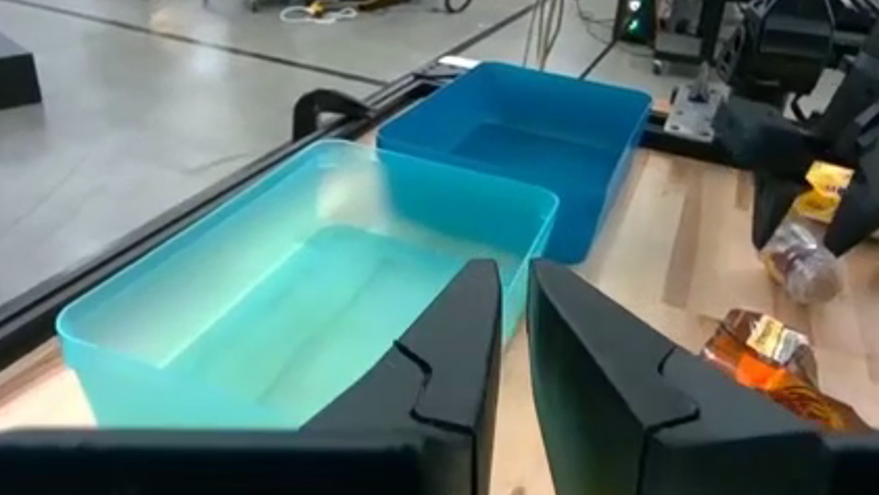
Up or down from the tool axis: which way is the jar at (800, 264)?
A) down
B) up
A
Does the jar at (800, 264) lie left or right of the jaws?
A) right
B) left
A
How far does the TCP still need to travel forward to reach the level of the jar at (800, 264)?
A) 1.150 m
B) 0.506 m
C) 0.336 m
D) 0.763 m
C
